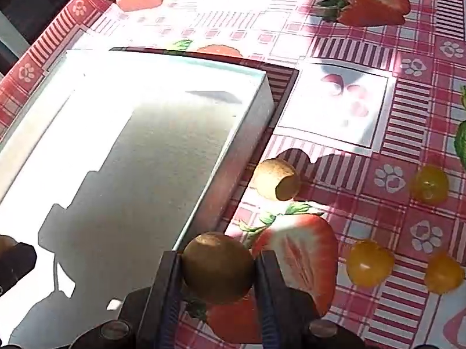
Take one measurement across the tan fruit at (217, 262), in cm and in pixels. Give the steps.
Actual span ≈ 2.4 cm
Endpoints: (217, 233), (217, 304)
Apparent span = 304 − 233 = 71 px
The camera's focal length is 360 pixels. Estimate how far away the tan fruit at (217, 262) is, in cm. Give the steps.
Distance = focal length × actual span / apparent span = 360 × 2.4 / 71 = 12.2 cm
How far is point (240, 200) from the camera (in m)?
0.214
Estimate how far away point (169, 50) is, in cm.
31.1
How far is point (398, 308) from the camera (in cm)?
15.4
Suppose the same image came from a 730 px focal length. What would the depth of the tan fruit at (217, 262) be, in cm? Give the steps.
Distance = focal length × actual span / apparent span = 730 × 2.4 / 71 = 24.7 cm
